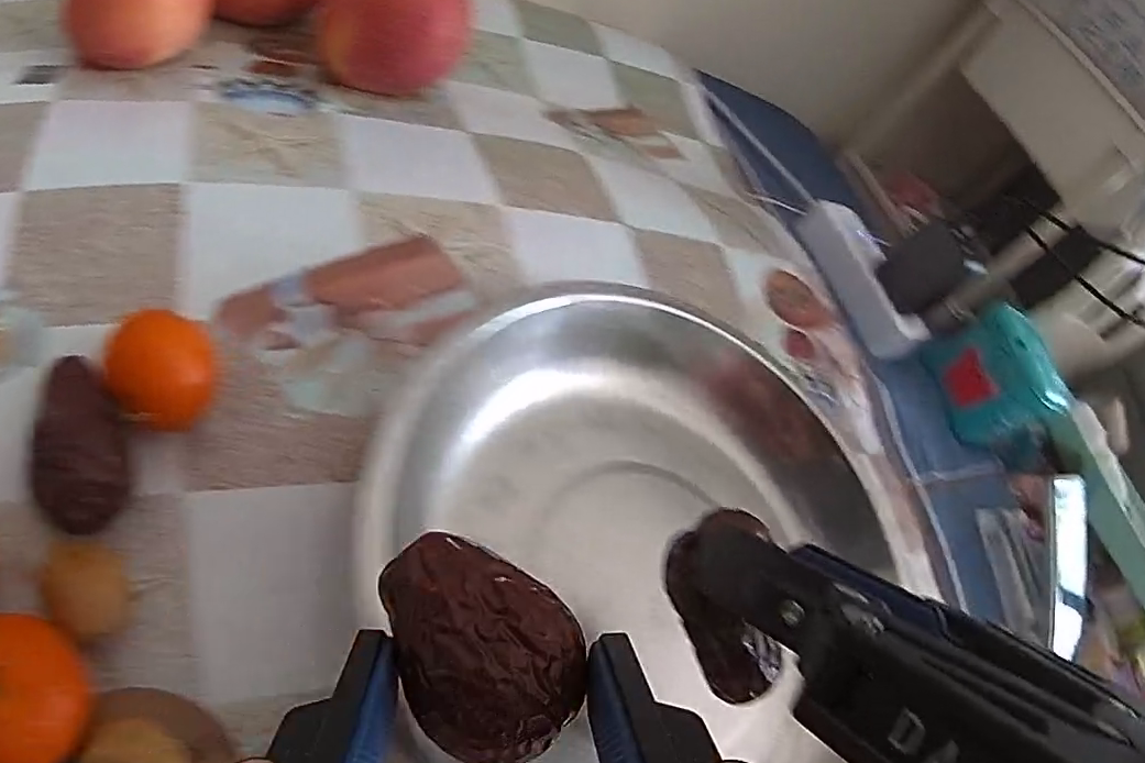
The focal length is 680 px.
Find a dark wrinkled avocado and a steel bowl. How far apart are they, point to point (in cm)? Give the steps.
Dark wrinkled avocado: at (485, 655), depth ≈ 11.0 cm
Steel bowl: at (474, 402), depth ≈ 22.7 cm
Difference across the image ≈ 5.4 cm
Depth difference = 22.7 - 11.0 = 11.7 cm
Straight-line distance = √(difference across the image² + depth difference²) = √(5.4² + 11.7²) = 12.9 cm
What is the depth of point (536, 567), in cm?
22.5
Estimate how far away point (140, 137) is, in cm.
22.9
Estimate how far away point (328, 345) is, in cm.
22.8
